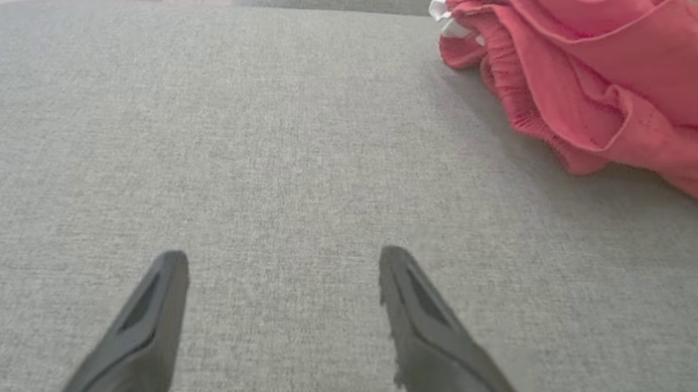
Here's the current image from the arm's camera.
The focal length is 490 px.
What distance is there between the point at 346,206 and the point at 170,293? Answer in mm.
117 millimetres
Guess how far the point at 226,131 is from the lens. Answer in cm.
It's roughly 22.6 centimetres from the lens.
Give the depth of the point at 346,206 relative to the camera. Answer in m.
I'd say 0.198 metres.
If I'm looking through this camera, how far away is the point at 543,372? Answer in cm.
It's about 15.8 centimetres away.
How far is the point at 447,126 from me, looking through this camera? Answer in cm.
Its depth is about 24.9 centimetres.
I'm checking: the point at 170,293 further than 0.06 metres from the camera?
yes
